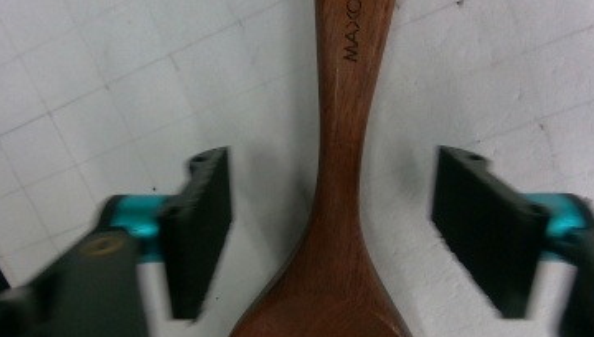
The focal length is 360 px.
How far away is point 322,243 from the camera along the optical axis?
104 mm

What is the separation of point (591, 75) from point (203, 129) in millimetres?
113

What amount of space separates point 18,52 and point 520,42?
0.504ft

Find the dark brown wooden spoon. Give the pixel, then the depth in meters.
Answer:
[347, 166], 0.099 meters

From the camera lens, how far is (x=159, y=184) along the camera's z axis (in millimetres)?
120

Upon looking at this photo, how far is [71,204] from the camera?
0.126 m

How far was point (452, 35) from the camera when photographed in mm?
99

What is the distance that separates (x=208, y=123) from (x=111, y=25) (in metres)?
0.042

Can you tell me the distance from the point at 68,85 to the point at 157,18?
1.50 inches

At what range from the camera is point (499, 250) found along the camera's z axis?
6.7 centimetres

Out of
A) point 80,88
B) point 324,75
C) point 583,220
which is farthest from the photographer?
point 80,88

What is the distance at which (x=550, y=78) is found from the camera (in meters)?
0.099

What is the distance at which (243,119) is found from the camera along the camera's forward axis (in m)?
0.112

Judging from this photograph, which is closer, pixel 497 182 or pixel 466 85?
pixel 497 182

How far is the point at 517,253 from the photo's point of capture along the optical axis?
0.063 metres

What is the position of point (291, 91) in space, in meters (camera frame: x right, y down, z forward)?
(-0.002, -0.023, 0.108)

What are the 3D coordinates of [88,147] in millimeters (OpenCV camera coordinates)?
(-71, -7, 120)

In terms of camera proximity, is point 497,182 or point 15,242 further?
point 15,242
